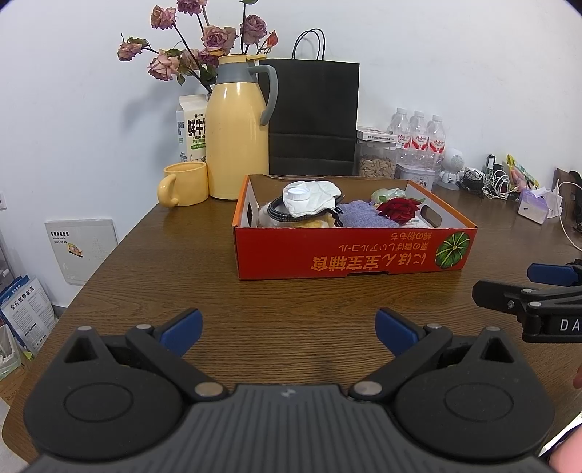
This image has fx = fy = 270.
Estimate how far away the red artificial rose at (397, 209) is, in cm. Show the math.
Actual span ≈ 3.5 cm
Opposite edges: (392, 220), (403, 197)
Span in pixels = √((403 - 392)² + (220 - 197)²) = 25 px
Depth = focal length × actual span / span in pixels = 270 × 3.5 / 25 = 37.8 cm
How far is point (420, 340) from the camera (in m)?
0.09
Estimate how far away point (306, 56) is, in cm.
62.7
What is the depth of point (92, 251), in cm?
89.4
